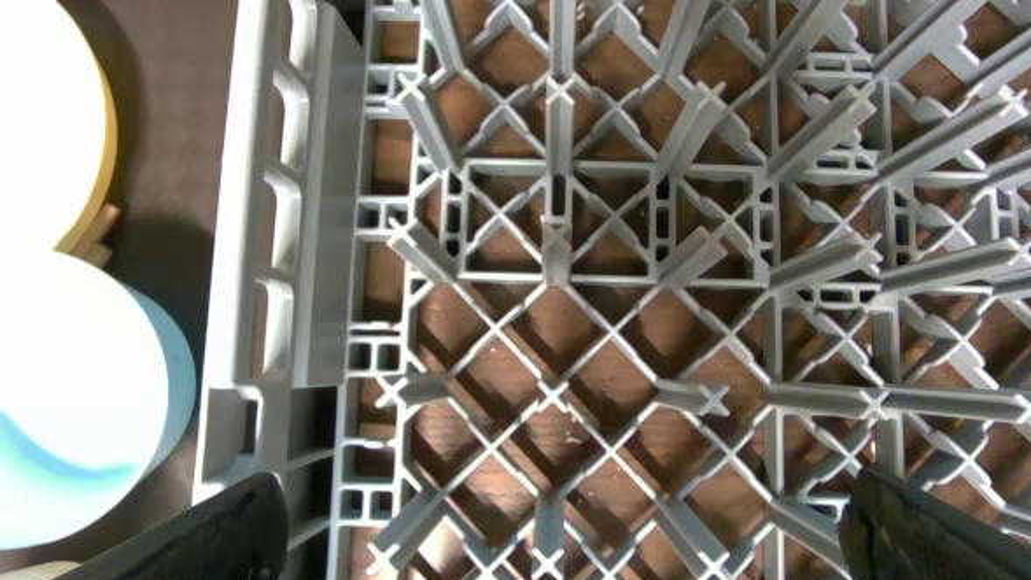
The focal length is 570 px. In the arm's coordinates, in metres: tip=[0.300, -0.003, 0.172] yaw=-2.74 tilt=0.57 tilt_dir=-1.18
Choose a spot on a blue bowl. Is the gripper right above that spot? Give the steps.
Blue bowl: pixel (70, 403)
Where the gripper would land: (555, 437)
Error right in the image ≈ -0.235 m
Error up in the image ≈ 0.015 m
Image right, in the arm's axes = (cos(yaw), sin(yaw)) = (cos(-2.74), sin(-2.74)) = (-0.920, -0.391)
Image up, in the arm's axes = (-sin(yaw), cos(yaw)) = (0.391, -0.920)
Move = error right × image right + error up × image up = -0.235 × (-0.920, -0.391) + 0.015 × (0.391, -0.920) = (0.222, 0.078) m
New position = tip + move = (0.300, -0.003) + (0.222, 0.078) = (0.522, 0.075) m
Length of the move = √(0.222² + 0.078²) = 0.235 m
Lined up (within 0.02 m)? 0.235 ≥ 0.02, so no
